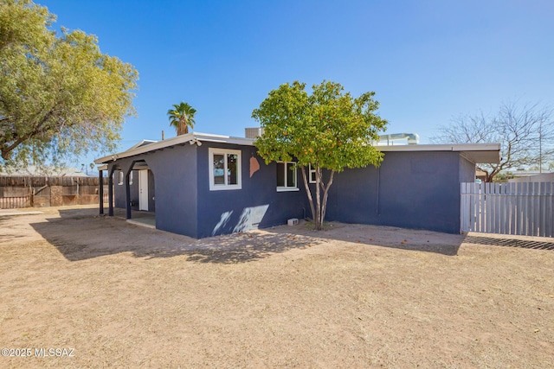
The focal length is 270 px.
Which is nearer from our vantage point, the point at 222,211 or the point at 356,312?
the point at 356,312

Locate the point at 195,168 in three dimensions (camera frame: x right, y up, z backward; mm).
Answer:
(-2122, 404, -7098)

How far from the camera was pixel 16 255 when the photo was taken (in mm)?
5910

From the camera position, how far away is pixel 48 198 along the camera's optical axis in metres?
17.2

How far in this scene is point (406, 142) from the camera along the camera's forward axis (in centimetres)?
1045

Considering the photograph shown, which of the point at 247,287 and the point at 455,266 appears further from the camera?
the point at 455,266

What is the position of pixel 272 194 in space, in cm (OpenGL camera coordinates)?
(-16, -32, -920)

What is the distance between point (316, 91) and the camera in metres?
7.47

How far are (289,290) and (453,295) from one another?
2.17 m

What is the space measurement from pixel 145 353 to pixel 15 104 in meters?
8.87

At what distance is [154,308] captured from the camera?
10.8 ft

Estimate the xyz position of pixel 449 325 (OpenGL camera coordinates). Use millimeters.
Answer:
(1821, -1488, -2885)

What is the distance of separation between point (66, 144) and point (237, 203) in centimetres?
637

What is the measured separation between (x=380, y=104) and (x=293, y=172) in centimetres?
396

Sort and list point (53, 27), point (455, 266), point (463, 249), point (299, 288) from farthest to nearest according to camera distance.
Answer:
point (53, 27) → point (463, 249) → point (455, 266) → point (299, 288)

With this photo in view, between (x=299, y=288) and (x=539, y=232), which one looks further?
(x=539, y=232)

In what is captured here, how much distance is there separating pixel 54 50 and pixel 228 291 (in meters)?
9.92

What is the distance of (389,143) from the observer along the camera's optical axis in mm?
10367

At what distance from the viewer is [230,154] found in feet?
26.1

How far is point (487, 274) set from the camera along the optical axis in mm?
4469

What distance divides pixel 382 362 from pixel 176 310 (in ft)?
7.52

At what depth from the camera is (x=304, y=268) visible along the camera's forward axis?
4844mm

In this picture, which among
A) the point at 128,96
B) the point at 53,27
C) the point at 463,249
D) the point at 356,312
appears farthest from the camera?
the point at 128,96
